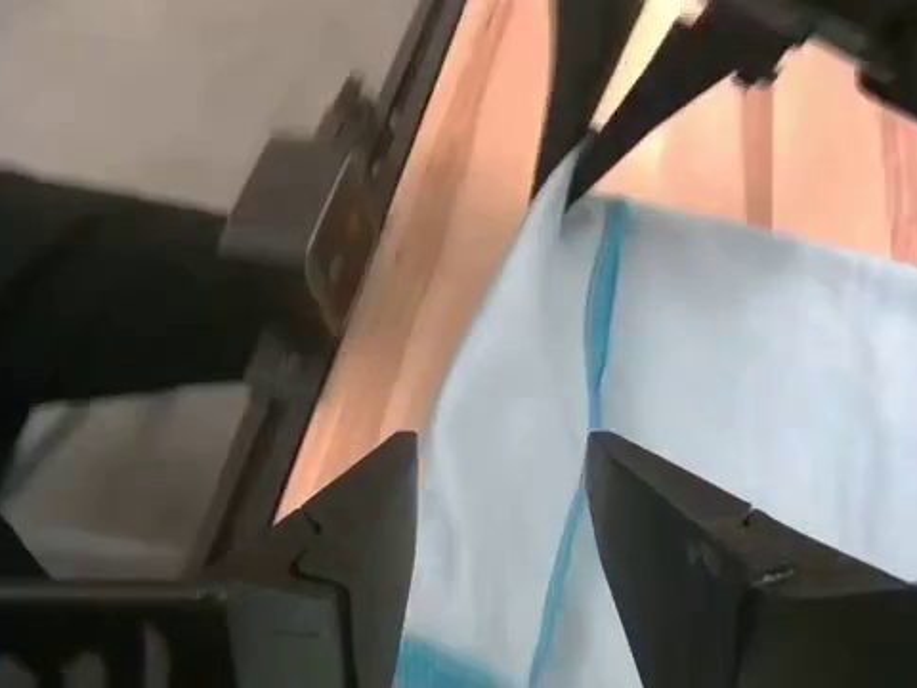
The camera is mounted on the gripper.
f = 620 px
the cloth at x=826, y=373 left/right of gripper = right
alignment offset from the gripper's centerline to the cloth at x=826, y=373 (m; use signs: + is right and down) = 0.117, 0.024
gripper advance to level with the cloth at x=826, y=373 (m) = 0.093
